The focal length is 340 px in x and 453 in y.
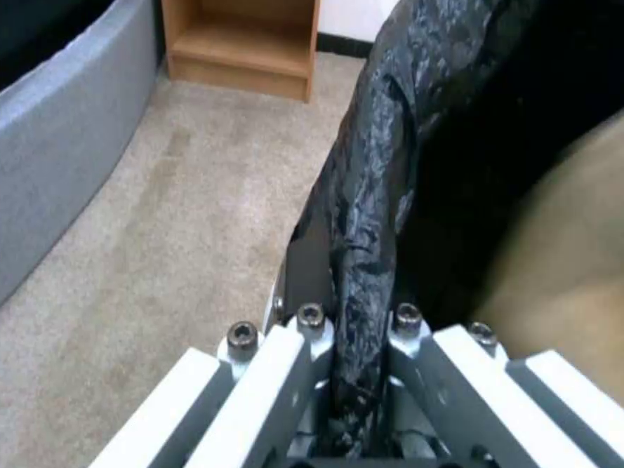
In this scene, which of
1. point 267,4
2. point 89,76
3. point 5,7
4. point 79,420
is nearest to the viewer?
point 79,420

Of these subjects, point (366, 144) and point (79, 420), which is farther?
point (79, 420)

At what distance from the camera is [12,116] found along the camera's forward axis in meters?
0.450

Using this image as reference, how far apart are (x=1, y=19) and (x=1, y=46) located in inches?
1.03

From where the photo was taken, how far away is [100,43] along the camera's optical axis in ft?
2.006

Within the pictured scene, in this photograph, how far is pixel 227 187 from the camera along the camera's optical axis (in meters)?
0.704

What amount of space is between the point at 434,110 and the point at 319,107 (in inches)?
34.32

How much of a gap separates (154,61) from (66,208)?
0.439 metres

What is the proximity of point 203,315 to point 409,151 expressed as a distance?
46.6 cm

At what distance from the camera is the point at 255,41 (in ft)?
3.270

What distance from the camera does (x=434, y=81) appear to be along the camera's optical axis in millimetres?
117

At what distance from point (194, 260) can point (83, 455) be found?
10.12 inches

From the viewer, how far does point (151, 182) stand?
679 millimetres

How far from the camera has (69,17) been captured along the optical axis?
57.8 cm

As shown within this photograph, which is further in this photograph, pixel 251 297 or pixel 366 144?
pixel 251 297

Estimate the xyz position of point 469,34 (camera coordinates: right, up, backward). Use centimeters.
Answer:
(5.4, 5.1, -11.7)

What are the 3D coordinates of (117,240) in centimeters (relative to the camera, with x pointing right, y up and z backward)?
(-33.6, -0.8, -58.2)

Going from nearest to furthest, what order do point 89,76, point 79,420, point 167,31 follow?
point 79,420 → point 89,76 → point 167,31

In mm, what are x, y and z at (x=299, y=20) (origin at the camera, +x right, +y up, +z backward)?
(-42, 531, -1132)

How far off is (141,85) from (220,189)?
0.978 feet

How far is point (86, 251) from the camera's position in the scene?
0.557m

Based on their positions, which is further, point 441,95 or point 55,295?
point 55,295

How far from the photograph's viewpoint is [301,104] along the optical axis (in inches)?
37.45
